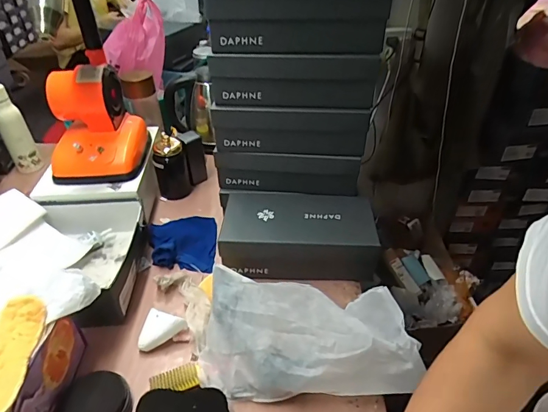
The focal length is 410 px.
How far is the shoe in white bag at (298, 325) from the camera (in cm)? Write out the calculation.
Edge pixels: (204, 338), (425, 368)
Real span ≈ 35.4 cm
Span in pixels = √((425 - 204)² + (368 - 338)²) = 223 px
Distance from the camera = focal length · real span / span in pixels = 410 · 35.4 / 223 = 65.1 cm
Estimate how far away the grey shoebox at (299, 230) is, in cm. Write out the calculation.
Edge pixels: (217, 238), (380, 244)
Real span ≈ 33.4 cm
Span in pixels = √((380 - 217)² + (244 - 238)²) = 163 px
Distance from the camera = focal length · real span / span in pixels = 410 · 33.4 / 163 = 84.0 cm
